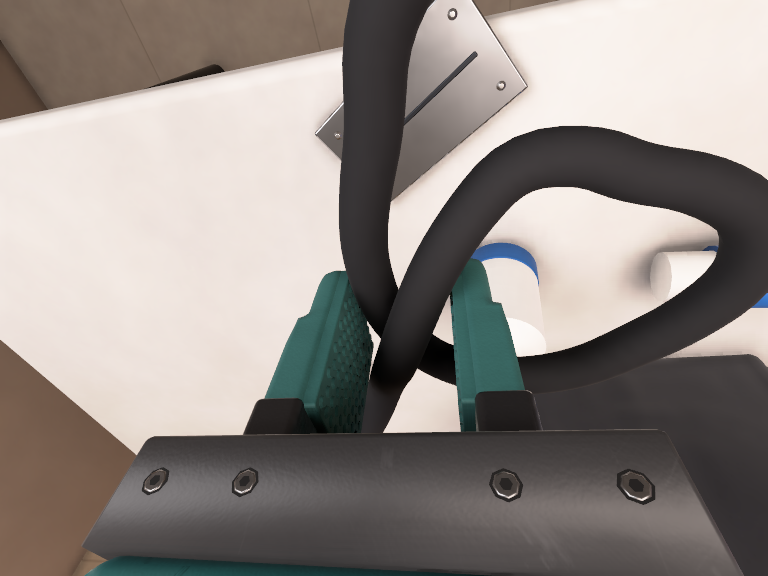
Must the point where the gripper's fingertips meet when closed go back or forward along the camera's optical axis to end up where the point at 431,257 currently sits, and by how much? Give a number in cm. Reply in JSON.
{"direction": "back", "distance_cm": 3.5}

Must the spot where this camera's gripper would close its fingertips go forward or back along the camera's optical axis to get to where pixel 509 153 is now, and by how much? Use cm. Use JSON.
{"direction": "back", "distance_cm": 4.6}

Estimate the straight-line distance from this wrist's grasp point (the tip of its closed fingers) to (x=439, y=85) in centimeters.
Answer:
22.4

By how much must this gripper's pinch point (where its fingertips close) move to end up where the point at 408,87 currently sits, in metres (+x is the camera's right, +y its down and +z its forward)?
(0.011, -0.162, 0.155)

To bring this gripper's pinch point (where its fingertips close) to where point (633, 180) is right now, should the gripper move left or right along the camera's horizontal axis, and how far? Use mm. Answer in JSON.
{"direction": "right", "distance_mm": 48}

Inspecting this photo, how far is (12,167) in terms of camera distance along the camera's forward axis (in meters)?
0.369

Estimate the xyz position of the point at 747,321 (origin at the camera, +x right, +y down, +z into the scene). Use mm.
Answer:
(402, 37, 409)

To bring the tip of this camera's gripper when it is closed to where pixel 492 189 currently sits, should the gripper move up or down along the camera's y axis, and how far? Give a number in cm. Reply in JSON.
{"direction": "up", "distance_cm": 3.0}

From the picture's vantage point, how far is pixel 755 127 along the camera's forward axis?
0.289 metres

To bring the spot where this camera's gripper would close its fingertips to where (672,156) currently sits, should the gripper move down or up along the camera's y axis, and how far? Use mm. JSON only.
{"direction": "up", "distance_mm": 36}

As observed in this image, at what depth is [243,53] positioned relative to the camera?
103.5 cm

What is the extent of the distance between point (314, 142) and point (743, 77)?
1.082 ft

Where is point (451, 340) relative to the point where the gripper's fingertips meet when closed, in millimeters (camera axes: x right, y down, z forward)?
(77, 60, 338)

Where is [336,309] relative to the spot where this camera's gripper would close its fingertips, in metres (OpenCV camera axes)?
(-0.022, -0.001, -0.024)

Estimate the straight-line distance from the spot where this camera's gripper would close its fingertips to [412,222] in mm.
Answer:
249

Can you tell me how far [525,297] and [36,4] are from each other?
1489 mm

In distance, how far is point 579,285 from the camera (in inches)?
15.68

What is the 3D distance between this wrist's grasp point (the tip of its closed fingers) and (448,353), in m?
0.022

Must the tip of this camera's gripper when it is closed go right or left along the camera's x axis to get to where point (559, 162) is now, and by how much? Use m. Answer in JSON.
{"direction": "right", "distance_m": 0.031}

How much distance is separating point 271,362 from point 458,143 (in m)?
0.388
